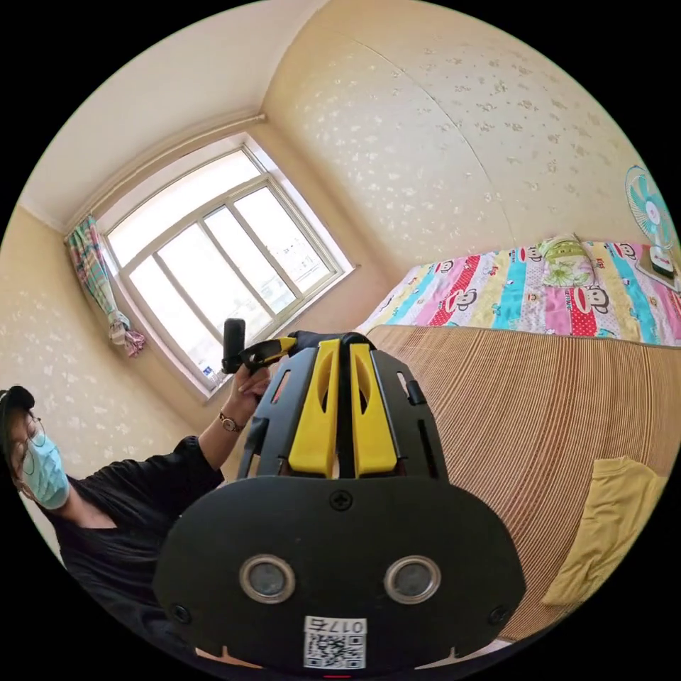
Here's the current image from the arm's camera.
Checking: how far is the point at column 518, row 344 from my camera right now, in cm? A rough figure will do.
Estimated at 56 cm.
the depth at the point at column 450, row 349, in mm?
Somewhere near 778 mm.
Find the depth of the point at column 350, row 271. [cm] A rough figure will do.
It's roughly 194 cm from the lens.
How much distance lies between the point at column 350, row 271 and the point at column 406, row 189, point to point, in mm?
Around 957 mm.
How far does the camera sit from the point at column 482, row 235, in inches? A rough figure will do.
About 42 in from the camera.
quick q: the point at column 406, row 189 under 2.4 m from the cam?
Yes
